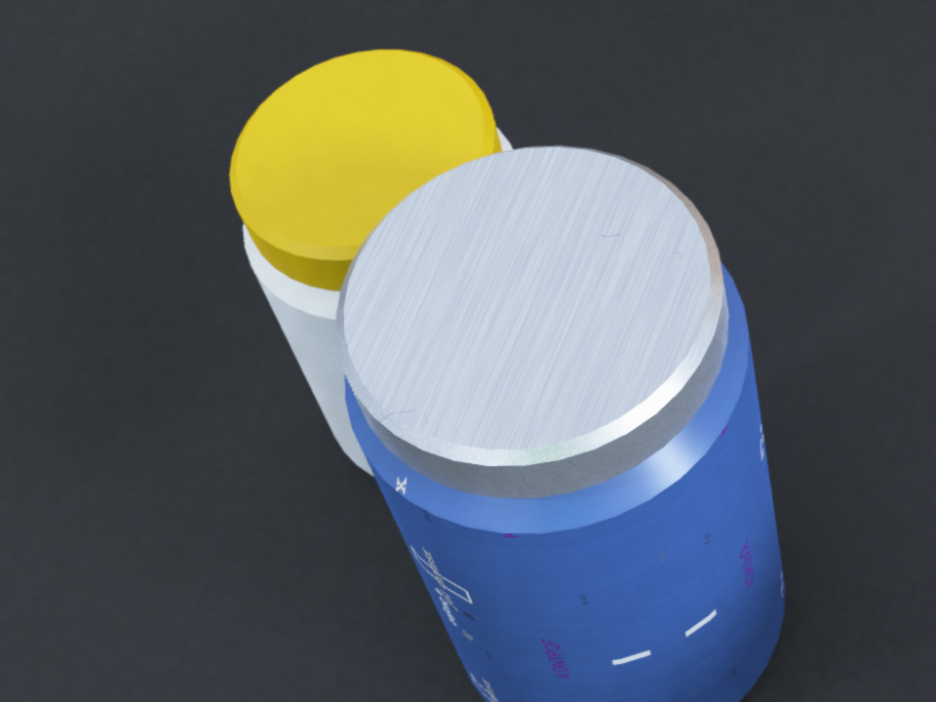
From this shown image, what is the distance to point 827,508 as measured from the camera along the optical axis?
44.1cm

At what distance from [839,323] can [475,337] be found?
16.4cm

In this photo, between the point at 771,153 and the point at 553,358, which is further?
the point at 771,153

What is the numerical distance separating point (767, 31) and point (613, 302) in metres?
0.22

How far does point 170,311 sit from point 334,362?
4.30 inches

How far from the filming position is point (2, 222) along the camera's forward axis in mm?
546

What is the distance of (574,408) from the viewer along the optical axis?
320 mm

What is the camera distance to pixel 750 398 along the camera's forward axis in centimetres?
34.8

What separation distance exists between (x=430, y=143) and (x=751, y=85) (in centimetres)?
15.0

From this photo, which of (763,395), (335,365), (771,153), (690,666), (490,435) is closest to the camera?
(490,435)

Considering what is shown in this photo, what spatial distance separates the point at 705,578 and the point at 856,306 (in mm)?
131

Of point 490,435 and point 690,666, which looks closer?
point 490,435

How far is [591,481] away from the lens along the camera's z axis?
0.33 m

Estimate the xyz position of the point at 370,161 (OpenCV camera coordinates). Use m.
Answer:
(-0.021, -0.040, 0.399)

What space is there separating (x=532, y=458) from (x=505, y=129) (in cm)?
22.4

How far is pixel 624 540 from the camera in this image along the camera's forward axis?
0.34 metres

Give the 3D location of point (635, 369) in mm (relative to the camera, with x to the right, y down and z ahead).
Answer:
(28, 3, 322)

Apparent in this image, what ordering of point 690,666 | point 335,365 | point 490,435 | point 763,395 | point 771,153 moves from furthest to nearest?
point 771,153
point 763,395
point 335,365
point 690,666
point 490,435

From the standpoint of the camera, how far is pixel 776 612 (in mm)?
411

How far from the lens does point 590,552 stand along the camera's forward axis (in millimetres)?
338

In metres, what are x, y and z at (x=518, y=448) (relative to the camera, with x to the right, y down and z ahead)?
(0.008, 0.016, 0.318)

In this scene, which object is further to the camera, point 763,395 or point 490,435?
point 763,395

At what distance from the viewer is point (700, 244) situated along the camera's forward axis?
0.33m
